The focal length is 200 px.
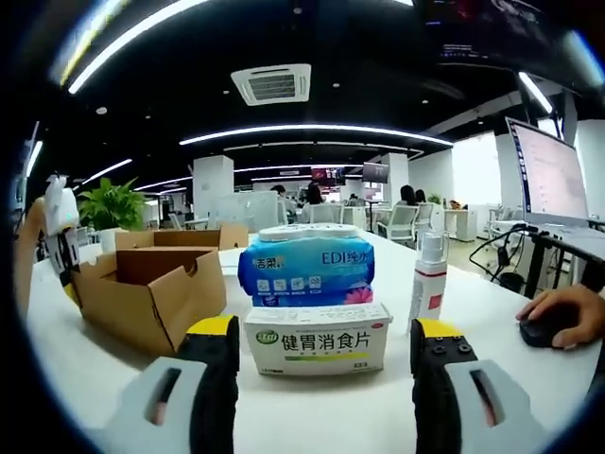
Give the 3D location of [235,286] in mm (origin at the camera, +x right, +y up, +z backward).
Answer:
(-164, -110, -363)

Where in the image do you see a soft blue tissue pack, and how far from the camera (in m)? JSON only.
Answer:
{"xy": [307, 270], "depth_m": 0.197}

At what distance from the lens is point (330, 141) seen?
4.604m

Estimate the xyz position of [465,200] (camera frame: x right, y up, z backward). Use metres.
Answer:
(3.547, 0.716, -3.809)

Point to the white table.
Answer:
(312, 416)

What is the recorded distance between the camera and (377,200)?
3.560 metres

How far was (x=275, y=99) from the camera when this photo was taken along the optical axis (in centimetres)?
241.7

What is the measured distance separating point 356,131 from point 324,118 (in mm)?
1046

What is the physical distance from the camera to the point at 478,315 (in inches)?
7.45

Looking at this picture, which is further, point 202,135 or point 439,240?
point 202,135

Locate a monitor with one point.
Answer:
(553, 175)

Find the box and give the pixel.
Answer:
(142, 288)

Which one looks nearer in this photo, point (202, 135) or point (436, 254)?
point (436, 254)

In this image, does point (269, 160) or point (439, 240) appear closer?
point (439, 240)

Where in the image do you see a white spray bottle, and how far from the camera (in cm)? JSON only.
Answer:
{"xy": [430, 274], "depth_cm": 16.2}

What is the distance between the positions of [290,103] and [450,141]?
3.977m

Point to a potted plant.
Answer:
(109,203)

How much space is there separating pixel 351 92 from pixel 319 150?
2.540 m

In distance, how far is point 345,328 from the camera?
139 millimetres

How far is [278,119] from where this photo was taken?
324.8 centimetres

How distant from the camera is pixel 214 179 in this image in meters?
4.778

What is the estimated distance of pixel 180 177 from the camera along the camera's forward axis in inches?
169.43

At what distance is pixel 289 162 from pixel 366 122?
2238 mm
